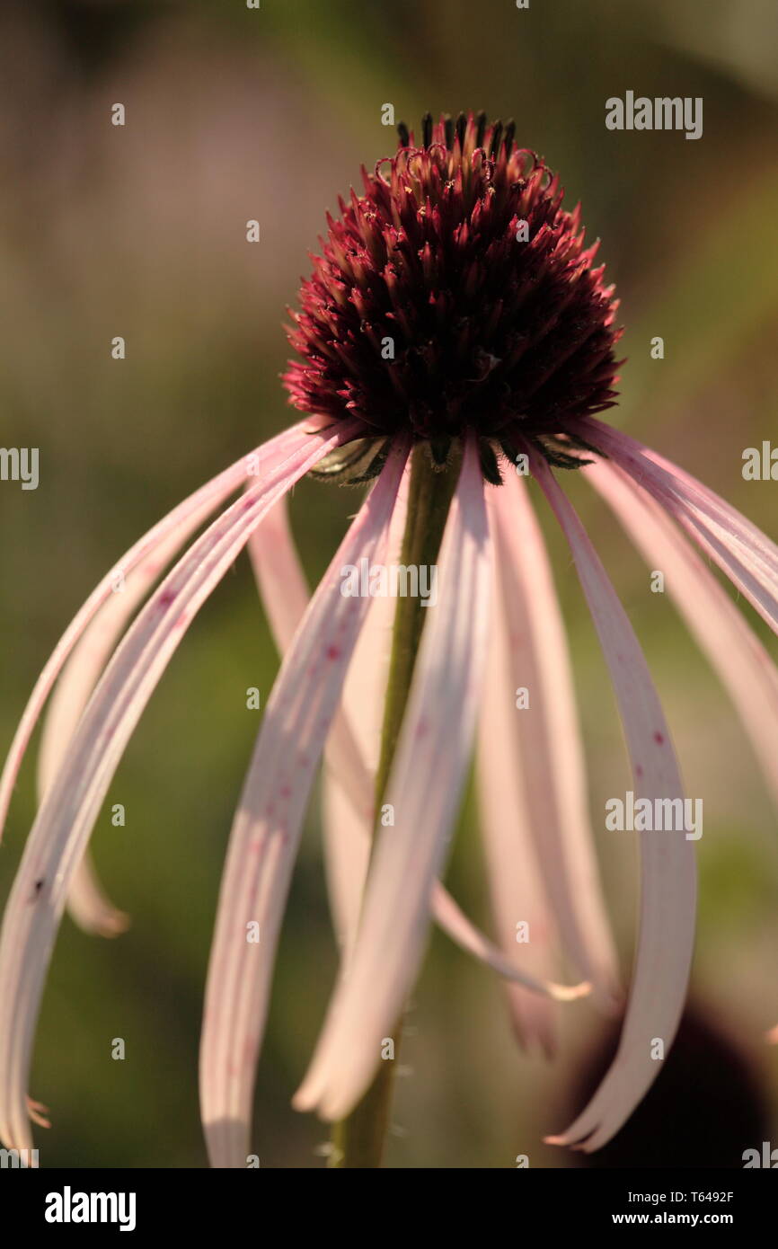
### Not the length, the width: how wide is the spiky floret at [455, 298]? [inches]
about 1.1 inches

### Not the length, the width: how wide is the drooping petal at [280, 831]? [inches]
about 0.2 inches

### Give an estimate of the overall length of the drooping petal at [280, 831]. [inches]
about 2.1 inches

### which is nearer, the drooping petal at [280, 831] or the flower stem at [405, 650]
the drooping petal

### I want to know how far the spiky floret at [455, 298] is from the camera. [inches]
about 5.4 inches

